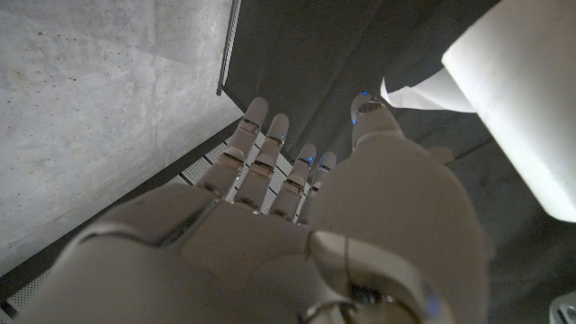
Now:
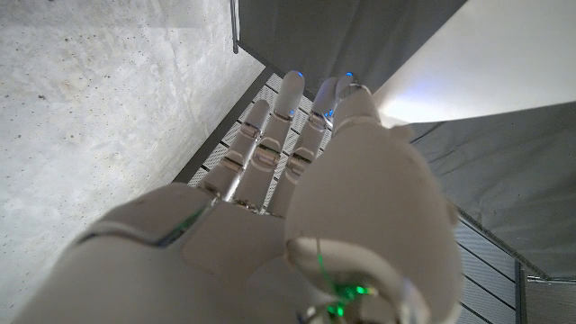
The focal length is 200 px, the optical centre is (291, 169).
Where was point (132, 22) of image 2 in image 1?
[121, 41]
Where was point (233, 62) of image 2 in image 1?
[213, 102]
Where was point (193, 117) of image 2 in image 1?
[156, 142]
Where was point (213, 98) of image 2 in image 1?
[184, 129]
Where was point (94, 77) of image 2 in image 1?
[57, 76]
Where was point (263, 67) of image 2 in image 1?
[241, 113]
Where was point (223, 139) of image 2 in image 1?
[184, 171]
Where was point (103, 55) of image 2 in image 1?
[76, 58]
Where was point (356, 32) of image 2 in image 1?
[326, 106]
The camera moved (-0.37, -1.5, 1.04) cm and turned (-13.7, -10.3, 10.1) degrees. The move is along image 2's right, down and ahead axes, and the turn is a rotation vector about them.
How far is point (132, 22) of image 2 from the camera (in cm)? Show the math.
Same point in image 1: (121, 41)
Lens distortion: small, but non-square pixels can throw off triangulation
Depth by eye ≈ 52.9 cm
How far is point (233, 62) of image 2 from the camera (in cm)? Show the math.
Same point in image 1: (213, 102)
Lens distortion: small, but non-square pixels can throw off triangulation
Depth by eye ≈ 111.8 cm
